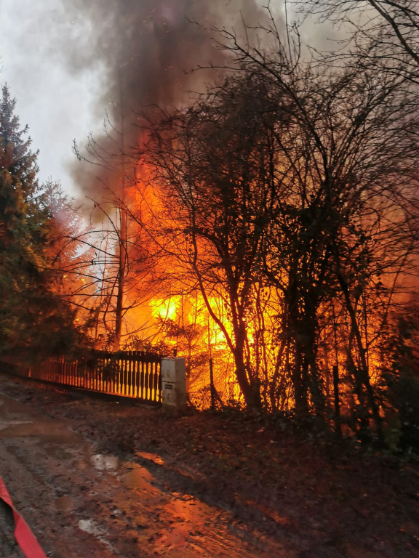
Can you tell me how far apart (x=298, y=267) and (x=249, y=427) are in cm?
233

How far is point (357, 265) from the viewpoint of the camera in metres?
5.05

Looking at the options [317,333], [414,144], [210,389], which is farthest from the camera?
[210,389]

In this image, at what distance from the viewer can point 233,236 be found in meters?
6.23

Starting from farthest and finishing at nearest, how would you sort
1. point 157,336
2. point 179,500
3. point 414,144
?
point 157,336
point 414,144
point 179,500

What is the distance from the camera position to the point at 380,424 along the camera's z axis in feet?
14.9

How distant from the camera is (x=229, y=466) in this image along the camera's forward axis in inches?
176

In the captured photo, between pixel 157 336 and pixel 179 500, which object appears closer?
pixel 179 500

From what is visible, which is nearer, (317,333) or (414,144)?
(414,144)

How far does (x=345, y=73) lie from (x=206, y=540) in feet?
16.7

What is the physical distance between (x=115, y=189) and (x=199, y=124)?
4505mm

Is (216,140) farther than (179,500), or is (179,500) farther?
(216,140)

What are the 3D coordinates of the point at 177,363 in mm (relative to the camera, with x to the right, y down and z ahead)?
(-507, 1358, 6734)

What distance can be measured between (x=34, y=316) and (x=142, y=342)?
2633 millimetres

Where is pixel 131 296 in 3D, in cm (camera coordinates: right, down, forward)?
(-184, 40, 989)

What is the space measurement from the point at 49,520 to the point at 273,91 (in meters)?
5.06

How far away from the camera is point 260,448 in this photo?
16.4 ft

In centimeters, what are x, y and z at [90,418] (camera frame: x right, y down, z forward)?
(-194, 227, 684)

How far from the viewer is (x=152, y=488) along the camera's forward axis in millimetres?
4070

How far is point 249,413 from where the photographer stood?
20.5ft

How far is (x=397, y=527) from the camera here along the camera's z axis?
3.20 metres

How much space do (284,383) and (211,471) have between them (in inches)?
78.8

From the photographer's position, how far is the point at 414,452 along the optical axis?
437cm
